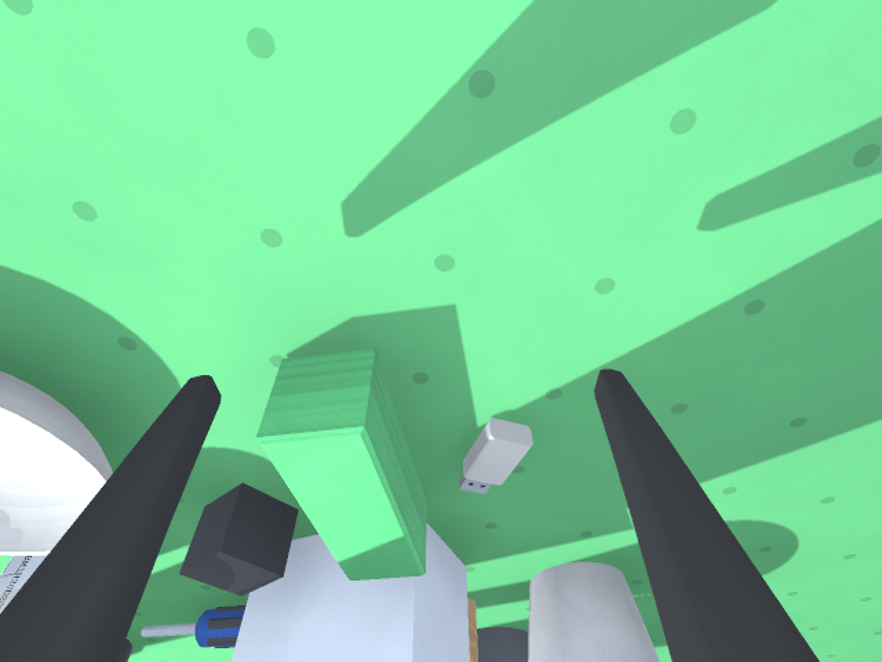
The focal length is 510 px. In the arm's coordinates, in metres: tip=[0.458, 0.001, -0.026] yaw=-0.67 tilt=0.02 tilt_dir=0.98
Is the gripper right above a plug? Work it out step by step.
Plug: pixel (495, 455)
Where the gripper would land: (413, 283)
Offset right in the picture: about 0.028 m
Offset up in the picture: about -0.076 m
Picture right, in the arm's axes = (cos(yaw), sin(yaw)) = (cos(-0.67), sin(-0.67)) = (0.784, -0.621)
Picture up, in the arm's axes = (-sin(yaw), cos(yaw)) = (0.621, 0.784)
Move = offset right * picture right + offset up * picture up = 0.028 * (0.784, -0.621) + (-0.076) * (0.621, 0.784) = (-0.025, -0.077) m
Goal = tip + move = (0.458, 0.001) + (-0.025, -0.077) = (0.433, -0.076) m
Distance to move = sqrt((-0.025)^2 + (-0.077)^2) = 0.081 m
Lined up (within 0.02 m)? 0.081 >= 0.02, so no
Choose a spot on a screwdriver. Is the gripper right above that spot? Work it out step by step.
Screwdriver: pixel (207, 629)
Where the gripper would land: (413, 283)
Offset right in the picture: about -0.136 m
Offset up in the picture: about -0.240 m
Picture right, in the arm's axes = (cos(yaw), sin(yaw)) = (cos(-0.67), sin(-0.67)) = (0.784, -0.621)
Picture up, in the arm's axes = (-sin(yaw), cos(yaw)) = (0.621, 0.784)
Move = offset right * picture right + offset up * picture up = -0.136 * (0.784, -0.621) + (-0.240) * (0.621, 0.784) = (-0.256, -0.104) m
Goal = tip + move = (0.458, 0.001) + (-0.256, -0.104) = (0.202, -0.103) m
Distance to move = sqrt((-0.256)^2 + (-0.104)^2) = 0.276 m
Lined up (within 0.02 m)? 0.276 >= 0.02, so no
